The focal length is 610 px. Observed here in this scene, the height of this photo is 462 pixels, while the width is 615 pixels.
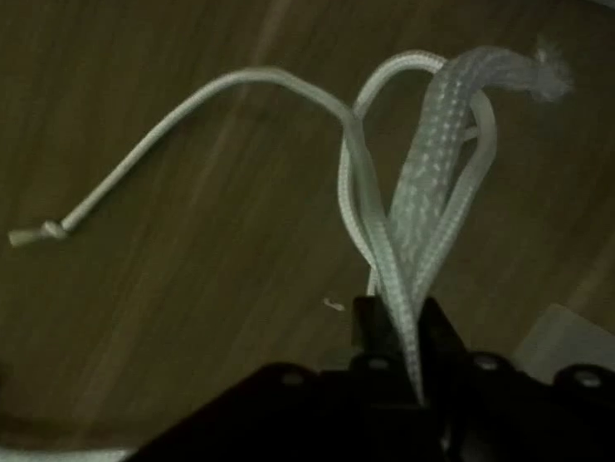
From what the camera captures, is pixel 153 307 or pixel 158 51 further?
pixel 153 307

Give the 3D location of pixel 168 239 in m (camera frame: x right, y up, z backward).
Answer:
(-0.085, -0.005, -0.370)

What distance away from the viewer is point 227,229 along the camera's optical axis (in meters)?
0.375

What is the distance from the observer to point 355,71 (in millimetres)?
357

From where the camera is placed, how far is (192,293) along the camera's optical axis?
15.17 inches

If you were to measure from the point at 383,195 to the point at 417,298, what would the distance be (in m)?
0.234

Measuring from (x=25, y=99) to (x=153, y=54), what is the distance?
0.073 metres

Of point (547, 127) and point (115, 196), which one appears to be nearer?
point (115, 196)

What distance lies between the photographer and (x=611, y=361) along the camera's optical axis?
0.469 metres

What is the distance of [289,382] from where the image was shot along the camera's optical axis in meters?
0.117

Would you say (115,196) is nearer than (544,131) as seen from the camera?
Yes

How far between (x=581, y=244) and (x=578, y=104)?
0.323 feet

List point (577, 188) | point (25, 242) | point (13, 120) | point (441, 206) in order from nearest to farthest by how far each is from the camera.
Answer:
1. point (441, 206)
2. point (13, 120)
3. point (25, 242)
4. point (577, 188)

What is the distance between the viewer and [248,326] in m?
0.401

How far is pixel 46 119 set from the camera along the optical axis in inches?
13.07

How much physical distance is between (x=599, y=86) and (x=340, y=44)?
6.64 inches

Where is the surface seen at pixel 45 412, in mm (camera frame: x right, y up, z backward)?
(-173, -120, -393)

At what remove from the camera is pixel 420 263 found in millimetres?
161

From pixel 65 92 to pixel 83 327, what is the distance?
14.5cm

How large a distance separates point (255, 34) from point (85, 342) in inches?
8.52

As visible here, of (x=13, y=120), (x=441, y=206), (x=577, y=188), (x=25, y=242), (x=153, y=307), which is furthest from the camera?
(x=577, y=188)

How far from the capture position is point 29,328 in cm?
37.2

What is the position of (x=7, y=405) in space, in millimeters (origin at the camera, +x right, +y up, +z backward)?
(-195, -114, -386)
